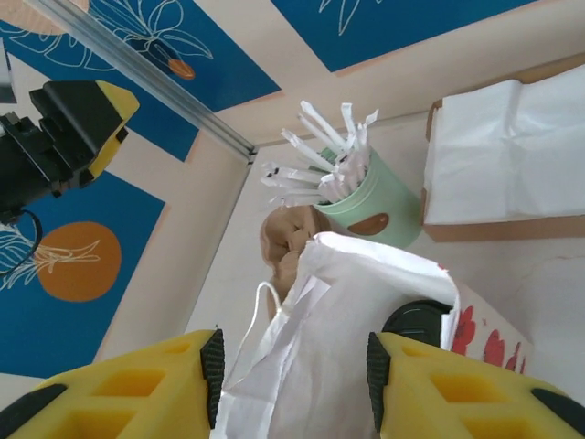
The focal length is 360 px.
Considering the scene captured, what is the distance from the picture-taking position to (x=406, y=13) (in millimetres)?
474

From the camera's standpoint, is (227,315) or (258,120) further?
(258,120)

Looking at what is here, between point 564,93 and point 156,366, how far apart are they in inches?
20.83

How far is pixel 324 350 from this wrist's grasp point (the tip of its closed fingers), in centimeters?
26.5

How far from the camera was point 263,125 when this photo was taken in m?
0.867

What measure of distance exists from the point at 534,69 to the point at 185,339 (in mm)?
551

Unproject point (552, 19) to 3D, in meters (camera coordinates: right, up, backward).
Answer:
(0.311, 0.237, -0.423)

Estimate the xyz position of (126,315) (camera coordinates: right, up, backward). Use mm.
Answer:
(-360, -211, -783)

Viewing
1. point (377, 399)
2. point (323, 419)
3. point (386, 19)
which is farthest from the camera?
point (386, 19)

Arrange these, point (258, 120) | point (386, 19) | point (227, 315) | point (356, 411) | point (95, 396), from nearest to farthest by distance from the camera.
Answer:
point (95, 396) → point (356, 411) → point (386, 19) → point (227, 315) → point (258, 120)

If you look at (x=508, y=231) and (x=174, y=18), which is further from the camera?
(x=174, y=18)

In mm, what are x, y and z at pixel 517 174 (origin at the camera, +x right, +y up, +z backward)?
(266, 53, -418)

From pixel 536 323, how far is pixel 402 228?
186 millimetres

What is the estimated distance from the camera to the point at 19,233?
2.122 feet

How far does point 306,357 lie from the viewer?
1.068 feet

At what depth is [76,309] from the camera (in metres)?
0.712

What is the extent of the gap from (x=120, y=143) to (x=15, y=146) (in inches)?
4.87

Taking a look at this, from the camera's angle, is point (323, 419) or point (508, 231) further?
point (508, 231)

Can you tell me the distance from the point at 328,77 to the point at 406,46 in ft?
0.504

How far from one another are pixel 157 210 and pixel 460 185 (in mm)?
645

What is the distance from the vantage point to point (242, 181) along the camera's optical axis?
96.9 centimetres

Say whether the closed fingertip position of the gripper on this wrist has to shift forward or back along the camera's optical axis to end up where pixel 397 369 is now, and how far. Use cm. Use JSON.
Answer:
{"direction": "back", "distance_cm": 2.2}

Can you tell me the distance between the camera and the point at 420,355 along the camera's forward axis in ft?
0.252

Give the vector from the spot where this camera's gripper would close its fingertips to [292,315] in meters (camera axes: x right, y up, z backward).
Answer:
(0.000, -0.044, -0.194)

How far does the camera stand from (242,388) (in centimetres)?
27.8

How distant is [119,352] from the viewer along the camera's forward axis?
0.773m

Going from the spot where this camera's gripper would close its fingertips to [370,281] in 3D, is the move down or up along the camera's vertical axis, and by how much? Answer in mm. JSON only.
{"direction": "down", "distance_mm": 26}
